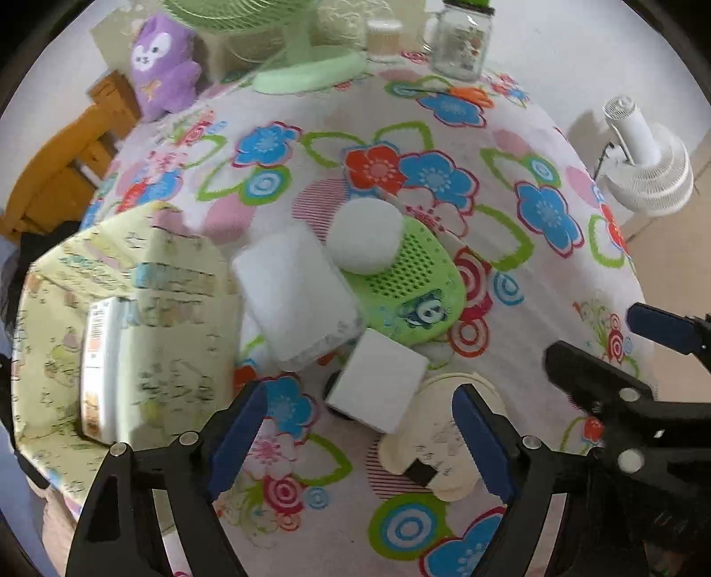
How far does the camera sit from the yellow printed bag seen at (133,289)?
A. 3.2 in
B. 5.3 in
A
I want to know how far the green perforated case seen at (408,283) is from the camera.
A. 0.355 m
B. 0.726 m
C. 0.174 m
C
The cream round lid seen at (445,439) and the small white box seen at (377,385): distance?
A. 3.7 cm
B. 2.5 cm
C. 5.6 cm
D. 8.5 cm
C
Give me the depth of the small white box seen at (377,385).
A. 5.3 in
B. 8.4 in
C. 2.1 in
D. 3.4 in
A
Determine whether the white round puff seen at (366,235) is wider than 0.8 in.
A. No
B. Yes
B
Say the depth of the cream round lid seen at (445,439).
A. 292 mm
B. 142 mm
B
